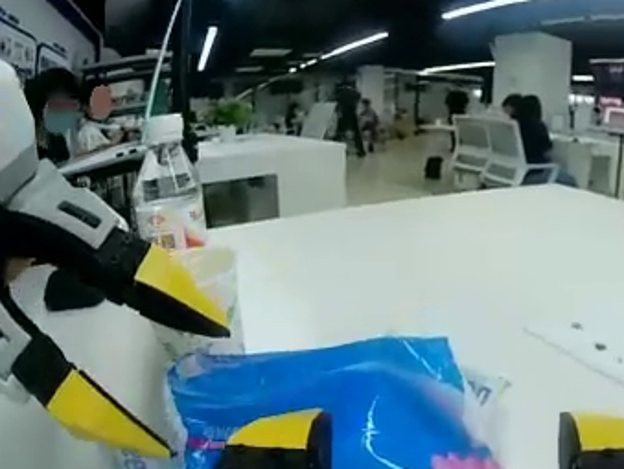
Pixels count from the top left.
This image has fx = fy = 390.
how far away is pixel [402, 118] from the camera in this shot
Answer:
488.0 cm
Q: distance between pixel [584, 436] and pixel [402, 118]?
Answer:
518.1 cm
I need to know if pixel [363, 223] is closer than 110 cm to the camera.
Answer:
Yes
